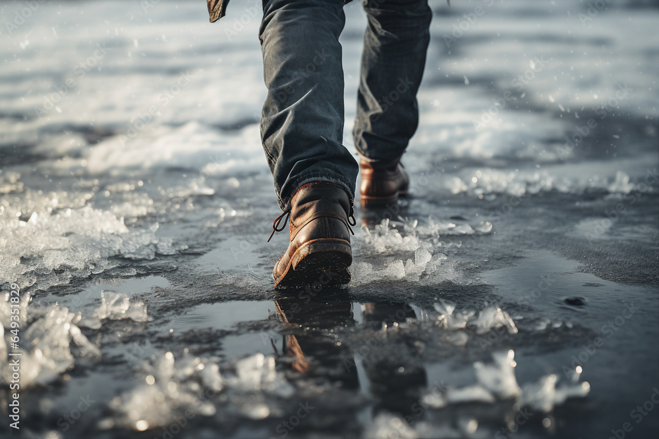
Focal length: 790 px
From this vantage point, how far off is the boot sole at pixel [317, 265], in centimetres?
117.2 centimetres.

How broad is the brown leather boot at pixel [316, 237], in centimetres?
11.5 centimetres.

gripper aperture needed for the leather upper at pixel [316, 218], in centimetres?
10.6 centimetres.

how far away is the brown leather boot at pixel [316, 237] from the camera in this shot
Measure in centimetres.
113.7 centimetres.

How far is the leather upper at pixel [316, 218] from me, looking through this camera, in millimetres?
1147 millimetres.

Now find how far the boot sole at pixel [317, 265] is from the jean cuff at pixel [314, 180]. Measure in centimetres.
12.7 centimetres.

